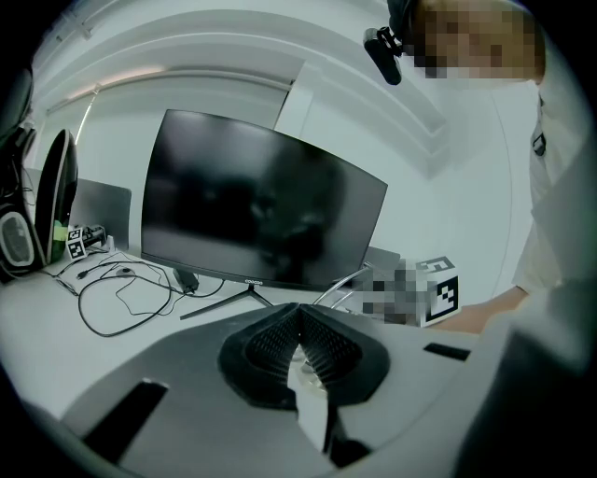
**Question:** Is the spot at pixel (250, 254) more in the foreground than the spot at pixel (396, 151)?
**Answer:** Yes

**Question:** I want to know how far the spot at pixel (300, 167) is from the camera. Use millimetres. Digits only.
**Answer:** 293

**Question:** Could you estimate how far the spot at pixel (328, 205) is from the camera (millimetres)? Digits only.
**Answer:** 335

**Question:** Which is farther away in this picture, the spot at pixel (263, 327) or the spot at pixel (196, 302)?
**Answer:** spot at pixel (196, 302)

